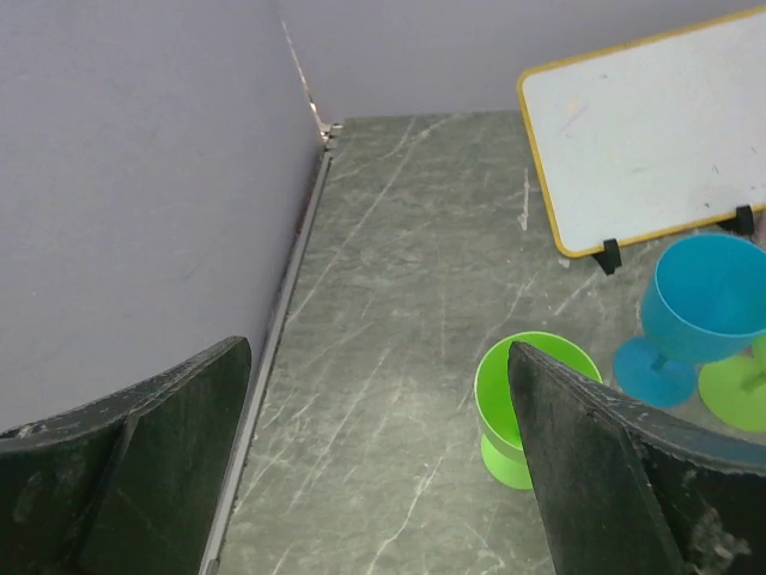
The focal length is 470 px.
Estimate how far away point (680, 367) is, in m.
0.453
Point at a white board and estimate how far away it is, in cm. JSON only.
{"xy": [648, 131], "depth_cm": 50.5}
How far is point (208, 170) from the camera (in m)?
0.467
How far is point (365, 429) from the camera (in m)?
0.483
